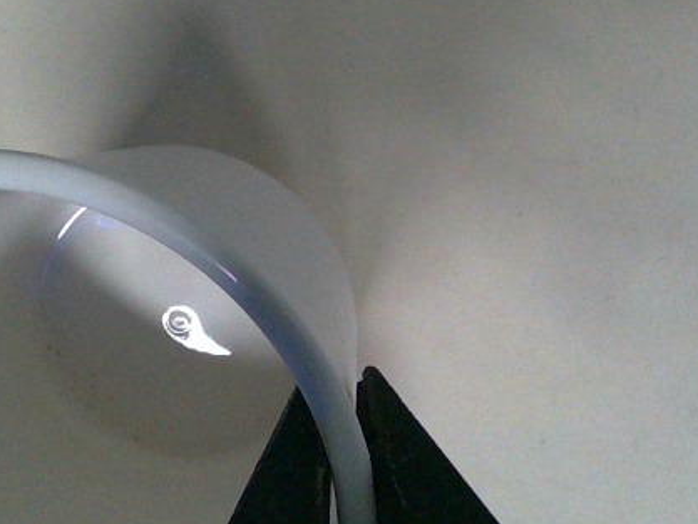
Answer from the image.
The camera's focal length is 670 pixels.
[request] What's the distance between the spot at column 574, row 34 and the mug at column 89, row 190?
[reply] 14.5 cm.
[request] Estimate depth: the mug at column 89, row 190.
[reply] 6.8 cm.
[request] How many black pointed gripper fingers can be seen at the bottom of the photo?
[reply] There are two black pointed gripper fingers.
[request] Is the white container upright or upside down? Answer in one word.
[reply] Upright
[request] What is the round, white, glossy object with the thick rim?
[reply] A cup or bowl
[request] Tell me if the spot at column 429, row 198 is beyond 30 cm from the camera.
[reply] No.
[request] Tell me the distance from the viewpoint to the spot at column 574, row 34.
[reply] 17.4 cm.
